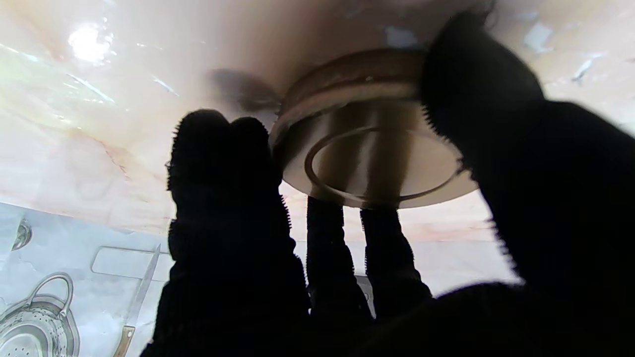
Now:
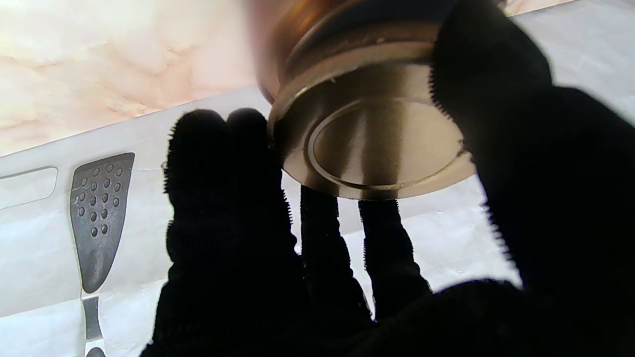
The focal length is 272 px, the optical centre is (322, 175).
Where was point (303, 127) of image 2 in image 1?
moved
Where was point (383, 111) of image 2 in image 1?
moved
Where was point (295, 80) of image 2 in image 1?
moved
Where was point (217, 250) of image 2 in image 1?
on the gripper
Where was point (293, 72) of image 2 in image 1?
moved
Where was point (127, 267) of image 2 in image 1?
out of view
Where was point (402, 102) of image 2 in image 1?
moved
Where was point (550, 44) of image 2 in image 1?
out of view
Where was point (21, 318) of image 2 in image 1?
out of view
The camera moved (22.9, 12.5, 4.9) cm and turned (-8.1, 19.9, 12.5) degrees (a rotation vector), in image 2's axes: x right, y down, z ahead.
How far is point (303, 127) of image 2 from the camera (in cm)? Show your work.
Same point in image 1: it moved, so can't triangulate
Depth ~ 9.6 cm
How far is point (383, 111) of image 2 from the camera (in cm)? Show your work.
Same point in image 1: it moved, so can't triangulate
Depth ~ 9.2 cm
